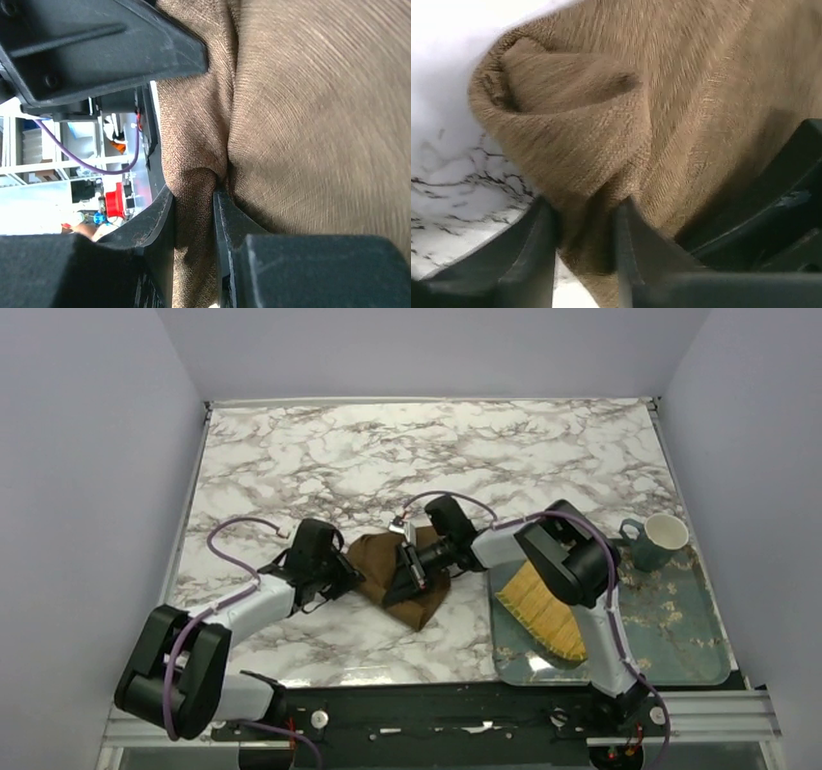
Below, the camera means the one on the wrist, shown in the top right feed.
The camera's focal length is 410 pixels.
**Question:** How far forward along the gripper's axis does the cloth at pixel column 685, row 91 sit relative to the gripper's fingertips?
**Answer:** 39 mm

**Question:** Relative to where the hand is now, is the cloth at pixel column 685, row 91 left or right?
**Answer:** right

